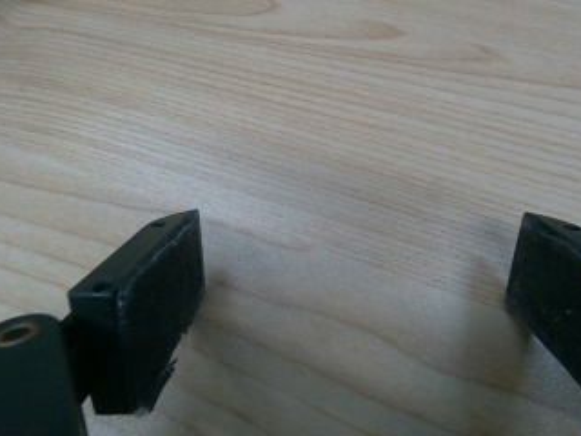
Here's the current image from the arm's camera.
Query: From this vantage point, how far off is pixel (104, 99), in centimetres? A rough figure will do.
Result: 14 centimetres.
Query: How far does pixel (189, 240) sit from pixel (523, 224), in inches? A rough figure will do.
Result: 3 inches.
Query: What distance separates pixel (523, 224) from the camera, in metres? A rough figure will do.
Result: 0.08 metres.
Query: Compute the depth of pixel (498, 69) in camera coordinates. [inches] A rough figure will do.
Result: 5 inches.
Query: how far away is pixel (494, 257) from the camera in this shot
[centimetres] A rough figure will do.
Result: 10 centimetres.
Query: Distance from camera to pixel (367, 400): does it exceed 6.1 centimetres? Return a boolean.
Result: True
